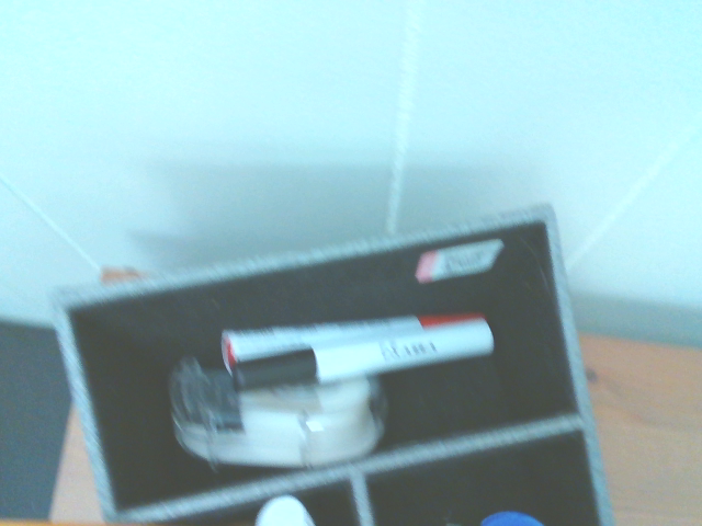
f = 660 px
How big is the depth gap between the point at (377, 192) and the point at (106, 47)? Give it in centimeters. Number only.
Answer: 8.5
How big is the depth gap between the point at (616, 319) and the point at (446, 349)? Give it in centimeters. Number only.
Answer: 13.5
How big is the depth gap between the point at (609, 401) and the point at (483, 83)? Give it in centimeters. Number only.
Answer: 12.5
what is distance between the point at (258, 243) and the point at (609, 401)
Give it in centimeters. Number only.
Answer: 20.9
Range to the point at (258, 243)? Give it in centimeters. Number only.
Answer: 37.4
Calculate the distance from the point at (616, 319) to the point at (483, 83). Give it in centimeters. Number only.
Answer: 27.2
